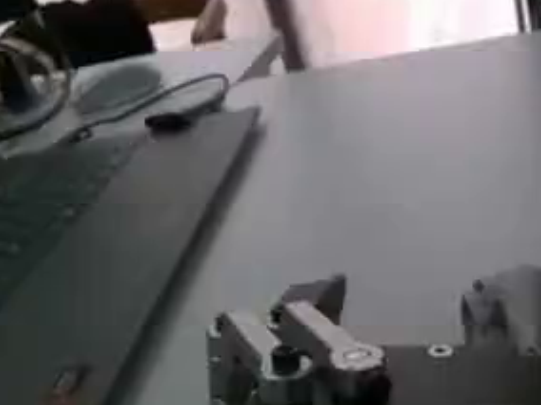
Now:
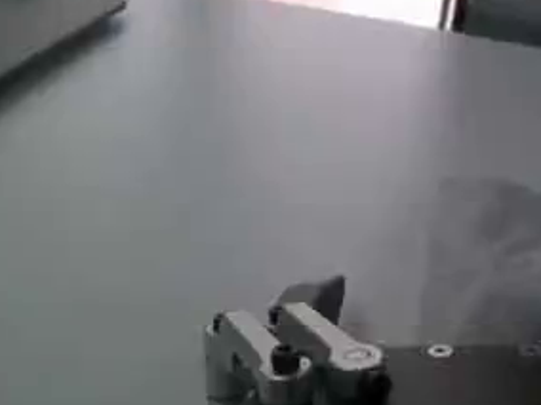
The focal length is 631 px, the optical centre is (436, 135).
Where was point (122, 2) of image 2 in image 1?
[256, 108]
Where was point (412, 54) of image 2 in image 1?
[501, 69]
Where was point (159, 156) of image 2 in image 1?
[336, 238]
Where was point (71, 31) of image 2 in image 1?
[232, 153]
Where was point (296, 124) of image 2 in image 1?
[427, 174]
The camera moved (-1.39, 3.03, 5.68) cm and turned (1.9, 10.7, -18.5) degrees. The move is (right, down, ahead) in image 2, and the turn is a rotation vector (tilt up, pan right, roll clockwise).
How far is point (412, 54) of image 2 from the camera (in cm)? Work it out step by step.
Same point in image 1: (501, 69)
Lens distortion: small
Without the rotation = (501, 69) rotated by (-1.9, -10.7, 18.5) degrees = (399, 95)
Shift in y = 95 − 54 = 41 px
Pixels from centre = 95 − 135 = -40 px
Depth = (focal length × move down − pixels from centre × move ahead) / shift = (631 × 3.03 − (-40) × 5.68) / 41 = (1911.93 − (-227.2)) / 41 = 2139.13 / 41 = 52.2 cm
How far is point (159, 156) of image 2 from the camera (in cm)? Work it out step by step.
Same point in image 1: (336, 238)
Lens distortion: small
Without the rotation = (336, 238) rotated by (-1.9, -10.7, 18.5) degrees = (178, 206)
Shift in y = 206 − 156 = 50 px
Pixels from centre = 206 − 135 = 71 px
Depth = (focal length × move down − pixels from centre × move ahead) / shift = (631 × 3.03 − 71 × 5.68) / 50 = (1911.93 − 403.28) / 50 = 1508.65 / 50 = 30.2 cm
